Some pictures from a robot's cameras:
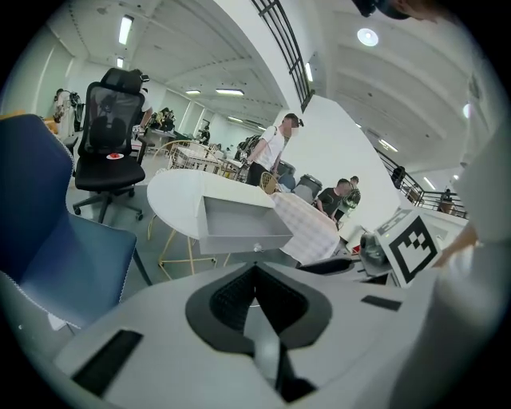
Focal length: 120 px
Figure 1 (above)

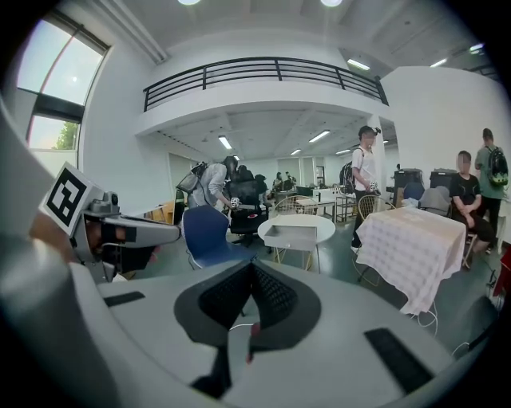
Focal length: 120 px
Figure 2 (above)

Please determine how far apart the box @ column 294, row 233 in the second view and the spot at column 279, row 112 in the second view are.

Around 3.05 m, point to point.

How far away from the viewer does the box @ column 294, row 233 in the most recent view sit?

Estimated at 0.61 m.

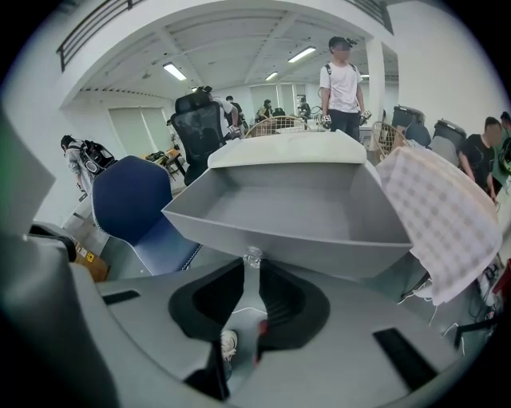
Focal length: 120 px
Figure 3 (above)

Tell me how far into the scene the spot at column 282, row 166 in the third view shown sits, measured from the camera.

I'd estimate 0.18 m.

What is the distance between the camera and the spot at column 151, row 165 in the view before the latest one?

Depth: 2.37 m.

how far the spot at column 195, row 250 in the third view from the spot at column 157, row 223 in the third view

My estimate is 0.37 m.

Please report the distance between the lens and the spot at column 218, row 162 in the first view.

Somewhere near 2.07 m.

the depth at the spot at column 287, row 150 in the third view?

0.16 m, roughly.

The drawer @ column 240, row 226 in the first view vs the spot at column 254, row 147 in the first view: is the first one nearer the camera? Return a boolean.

True

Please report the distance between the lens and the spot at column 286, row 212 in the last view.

Roughly 0.16 m from the viewpoint.

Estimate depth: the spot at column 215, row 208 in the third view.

The spot at column 215, row 208 in the third view sits about 0.20 m away.

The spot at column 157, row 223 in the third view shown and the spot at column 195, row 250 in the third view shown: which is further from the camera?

The farther one is the spot at column 157, row 223 in the third view shown.

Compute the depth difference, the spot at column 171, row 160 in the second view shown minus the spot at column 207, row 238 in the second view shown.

By about 2.31 m.

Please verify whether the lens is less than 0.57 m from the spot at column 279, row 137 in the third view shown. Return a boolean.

True

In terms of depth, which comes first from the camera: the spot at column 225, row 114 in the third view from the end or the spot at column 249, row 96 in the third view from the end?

The spot at column 249, row 96 in the third view from the end is nearer the lens.

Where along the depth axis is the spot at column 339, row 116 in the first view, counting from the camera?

That's 2.71 m.

